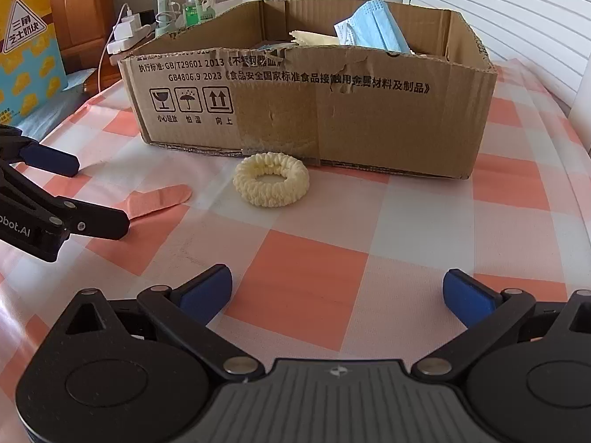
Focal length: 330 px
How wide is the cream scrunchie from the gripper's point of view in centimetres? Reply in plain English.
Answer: The cream scrunchie: about 4.7 cm.
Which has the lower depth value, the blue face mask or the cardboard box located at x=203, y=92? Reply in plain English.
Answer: The closer one is the cardboard box.
